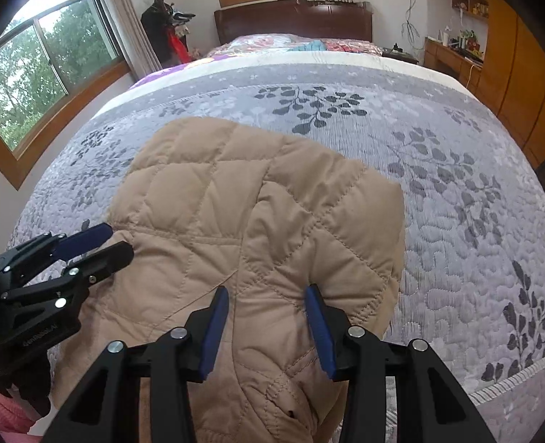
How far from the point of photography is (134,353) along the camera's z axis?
0.061 metres

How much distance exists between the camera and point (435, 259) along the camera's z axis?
0.530 ft

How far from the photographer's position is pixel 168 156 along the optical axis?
158 millimetres

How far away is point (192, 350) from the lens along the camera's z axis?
0.215 feet

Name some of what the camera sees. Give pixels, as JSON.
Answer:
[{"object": "window", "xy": [34, 82]}, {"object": "bedspread", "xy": [466, 190]}]

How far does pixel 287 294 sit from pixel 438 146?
0.993 ft

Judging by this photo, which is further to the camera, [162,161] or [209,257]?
[162,161]

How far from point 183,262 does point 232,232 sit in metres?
0.036

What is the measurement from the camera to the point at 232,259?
12.3 cm

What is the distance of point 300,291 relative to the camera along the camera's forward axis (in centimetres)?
11.5

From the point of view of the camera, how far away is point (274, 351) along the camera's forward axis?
9.7 cm

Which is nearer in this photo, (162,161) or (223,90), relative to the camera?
(162,161)

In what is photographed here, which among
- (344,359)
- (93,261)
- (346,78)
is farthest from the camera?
(346,78)

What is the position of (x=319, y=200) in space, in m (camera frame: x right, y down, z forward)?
(0.026, -0.012, 0.121)

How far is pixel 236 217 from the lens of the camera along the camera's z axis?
129 millimetres

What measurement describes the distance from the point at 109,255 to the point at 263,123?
27.0 cm

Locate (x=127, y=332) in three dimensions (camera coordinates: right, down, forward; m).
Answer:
(-0.094, 0.071, 0.107)

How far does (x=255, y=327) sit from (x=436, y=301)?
156 millimetres
